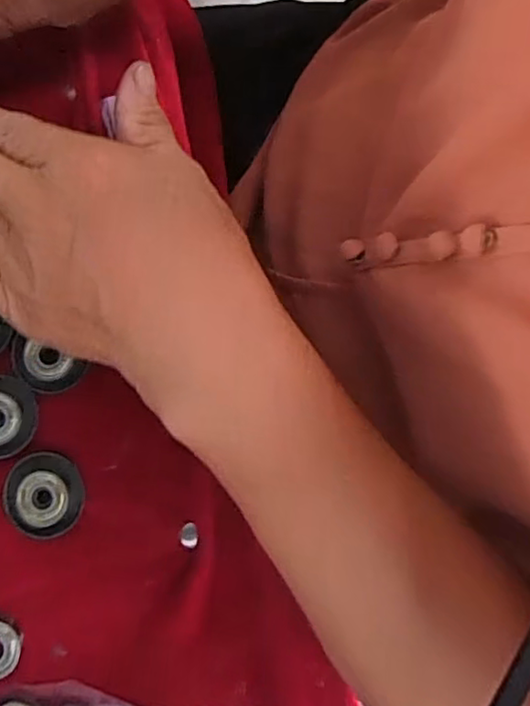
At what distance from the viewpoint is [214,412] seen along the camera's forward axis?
0.200 metres

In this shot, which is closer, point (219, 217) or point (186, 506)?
point (219, 217)

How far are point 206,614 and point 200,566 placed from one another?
0.018 metres

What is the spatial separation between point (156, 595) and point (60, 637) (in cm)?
4.2

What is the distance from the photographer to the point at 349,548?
0.700 feet

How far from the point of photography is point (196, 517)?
0.276m

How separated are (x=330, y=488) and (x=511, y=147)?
123 millimetres

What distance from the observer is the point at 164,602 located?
27.0 centimetres

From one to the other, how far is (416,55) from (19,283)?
208 millimetres

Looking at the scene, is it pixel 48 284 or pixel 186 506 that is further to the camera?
pixel 186 506

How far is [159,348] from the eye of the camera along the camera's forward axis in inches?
7.64

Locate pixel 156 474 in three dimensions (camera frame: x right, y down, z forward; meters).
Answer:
(-0.048, 0.049, 0.272)

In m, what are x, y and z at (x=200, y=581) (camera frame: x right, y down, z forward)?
(-0.030, 0.089, 0.274)

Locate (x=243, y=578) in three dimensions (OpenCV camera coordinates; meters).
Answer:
(-0.013, 0.087, 0.278)

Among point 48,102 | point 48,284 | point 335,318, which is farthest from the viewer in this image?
point 335,318

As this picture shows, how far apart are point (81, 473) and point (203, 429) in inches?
3.26

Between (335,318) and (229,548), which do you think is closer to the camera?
(229,548)

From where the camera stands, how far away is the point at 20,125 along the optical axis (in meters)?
0.212

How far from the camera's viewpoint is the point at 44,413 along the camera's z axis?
0.257 meters

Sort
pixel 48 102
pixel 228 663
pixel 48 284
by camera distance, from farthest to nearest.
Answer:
pixel 228 663 → pixel 48 102 → pixel 48 284

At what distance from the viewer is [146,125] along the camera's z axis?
225mm

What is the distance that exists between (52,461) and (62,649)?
0.072 meters

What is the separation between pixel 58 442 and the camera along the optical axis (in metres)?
0.258
